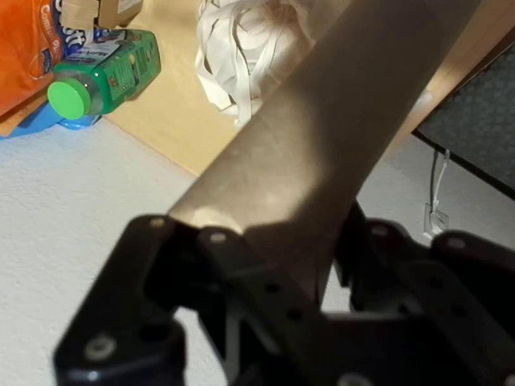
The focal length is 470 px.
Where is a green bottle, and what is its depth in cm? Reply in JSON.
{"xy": [107, 72], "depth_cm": 65.7}
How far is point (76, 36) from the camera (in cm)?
69.0
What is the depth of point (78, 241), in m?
0.73
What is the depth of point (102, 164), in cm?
85.1
